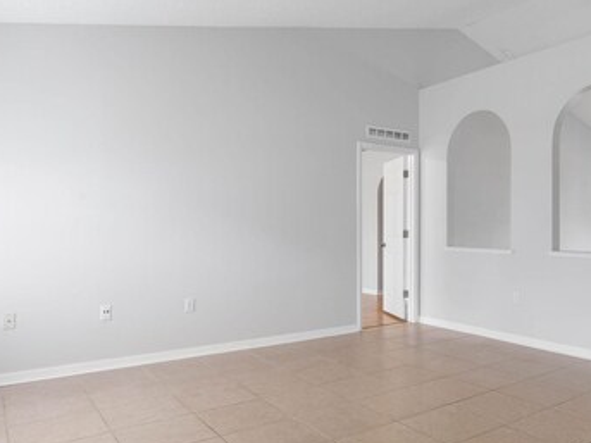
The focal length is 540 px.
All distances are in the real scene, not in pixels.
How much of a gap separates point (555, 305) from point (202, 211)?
3337 mm

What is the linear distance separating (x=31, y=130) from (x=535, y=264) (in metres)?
4.35

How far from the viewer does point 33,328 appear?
4.53 metres

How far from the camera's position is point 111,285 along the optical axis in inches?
188

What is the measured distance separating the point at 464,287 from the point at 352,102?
234cm

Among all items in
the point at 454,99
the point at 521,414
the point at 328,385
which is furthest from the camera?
the point at 454,99

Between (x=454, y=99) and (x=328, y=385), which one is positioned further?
(x=454, y=99)

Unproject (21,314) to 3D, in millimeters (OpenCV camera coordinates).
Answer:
(-2028, 715, 4494)

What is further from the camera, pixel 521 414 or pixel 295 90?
pixel 295 90

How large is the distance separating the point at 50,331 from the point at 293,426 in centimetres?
234

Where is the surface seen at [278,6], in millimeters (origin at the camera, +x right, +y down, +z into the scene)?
(-105, -1702, 4413)

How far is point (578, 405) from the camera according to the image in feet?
10.5

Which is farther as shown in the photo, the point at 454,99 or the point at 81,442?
the point at 454,99

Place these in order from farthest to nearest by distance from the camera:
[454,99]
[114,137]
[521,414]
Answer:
1. [454,99]
2. [114,137]
3. [521,414]

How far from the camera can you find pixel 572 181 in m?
8.25

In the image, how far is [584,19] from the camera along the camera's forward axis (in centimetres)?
435

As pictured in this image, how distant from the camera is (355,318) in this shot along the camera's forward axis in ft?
19.1

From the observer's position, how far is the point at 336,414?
335 centimetres

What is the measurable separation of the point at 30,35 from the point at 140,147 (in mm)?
1086

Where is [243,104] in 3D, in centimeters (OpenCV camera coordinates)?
(-45, -110, 529)

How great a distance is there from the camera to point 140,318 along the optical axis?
4.86 metres

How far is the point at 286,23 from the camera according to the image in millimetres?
4985

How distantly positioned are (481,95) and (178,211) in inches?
127
